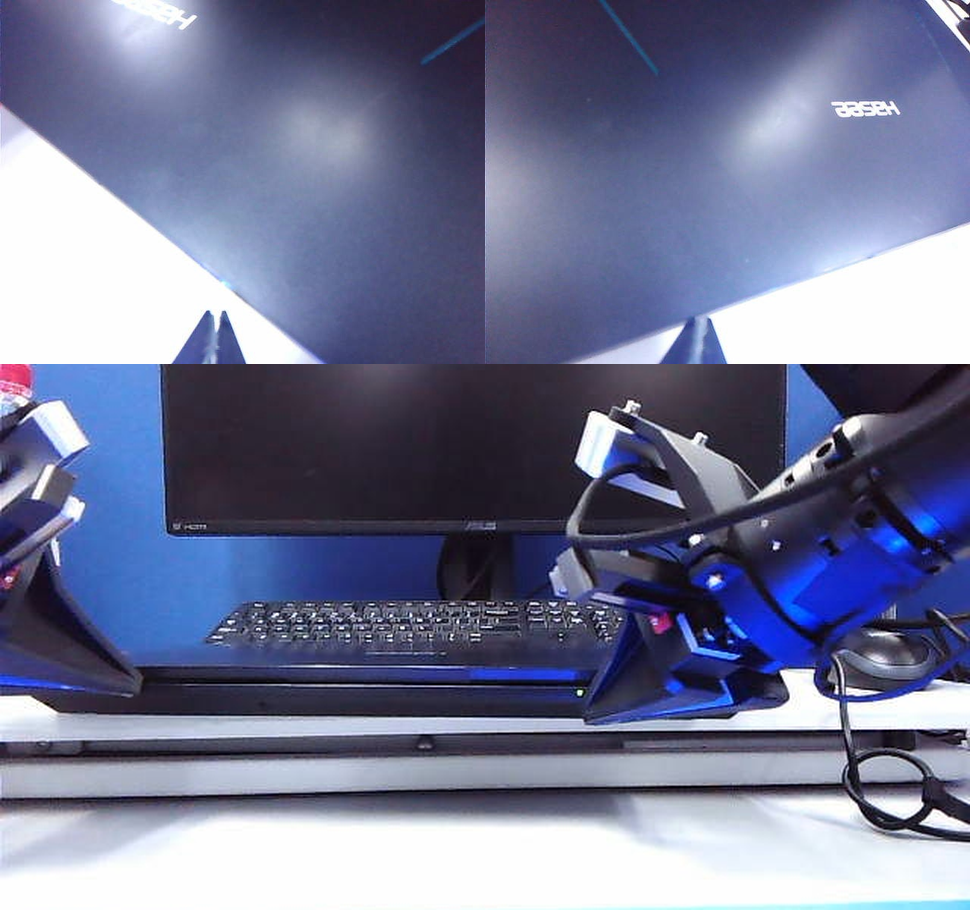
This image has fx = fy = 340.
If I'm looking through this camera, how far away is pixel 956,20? 399 millimeters
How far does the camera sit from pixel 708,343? 80 millimeters
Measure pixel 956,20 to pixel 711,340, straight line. 471 millimeters
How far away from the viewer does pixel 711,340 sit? 81 millimeters
